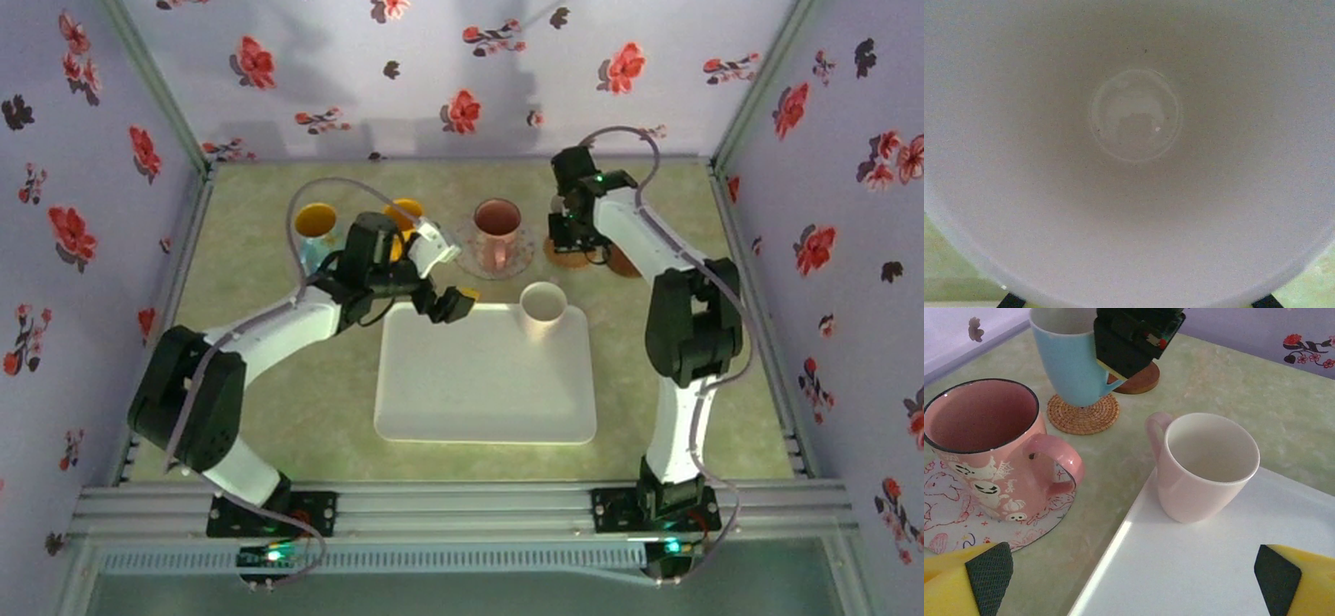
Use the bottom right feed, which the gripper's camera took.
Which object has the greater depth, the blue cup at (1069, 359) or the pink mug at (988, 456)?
In terms of distance to the camera, between the blue cup at (1069, 359) and the pink mug at (988, 456) the larger belongs to the blue cup.
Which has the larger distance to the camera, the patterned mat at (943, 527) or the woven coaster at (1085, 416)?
Comparing how far the patterned mat at (943, 527) and the woven coaster at (1085, 416) are from the camera, the farther is the woven coaster.
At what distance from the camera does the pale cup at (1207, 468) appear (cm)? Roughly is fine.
The camera sees the pale cup at (1207, 468) at a depth of 26 cm.
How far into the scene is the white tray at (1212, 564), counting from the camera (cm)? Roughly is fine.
The camera depth at the white tray at (1212, 564) is 25 cm.
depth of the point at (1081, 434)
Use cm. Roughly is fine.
Seen from the camera, the point at (1081, 434) lies at a depth of 35 cm.
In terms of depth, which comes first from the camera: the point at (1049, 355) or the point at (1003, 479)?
Of the point at (1049, 355) and the point at (1003, 479), the one in front from the camera's view is the point at (1003, 479).
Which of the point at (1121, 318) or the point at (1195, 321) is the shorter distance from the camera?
The nearer to the camera, of the point at (1121, 318) and the point at (1195, 321), is the point at (1121, 318).
